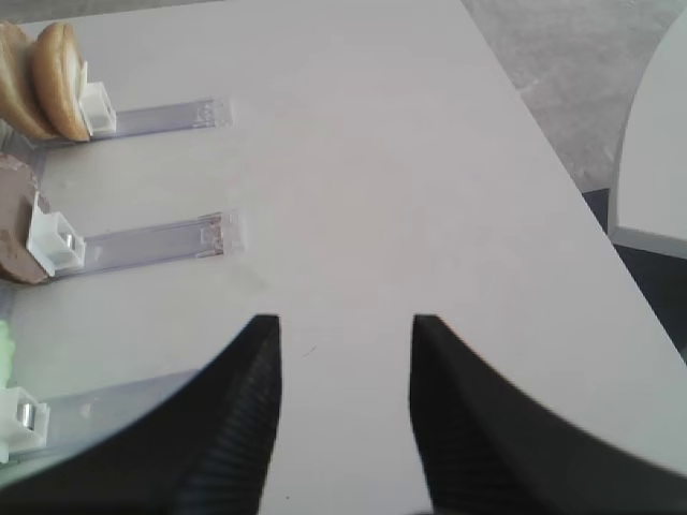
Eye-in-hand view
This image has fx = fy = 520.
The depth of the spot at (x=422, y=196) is 15.4 inches.
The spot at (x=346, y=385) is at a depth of 11.7 inches.
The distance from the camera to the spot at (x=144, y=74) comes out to 18.9 inches.
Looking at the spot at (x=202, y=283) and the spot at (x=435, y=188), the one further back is the spot at (x=435, y=188).
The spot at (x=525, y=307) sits 13.1 inches from the camera.
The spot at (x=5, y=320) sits 12.5 inches from the camera.
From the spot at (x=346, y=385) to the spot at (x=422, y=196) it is 6.3 inches.
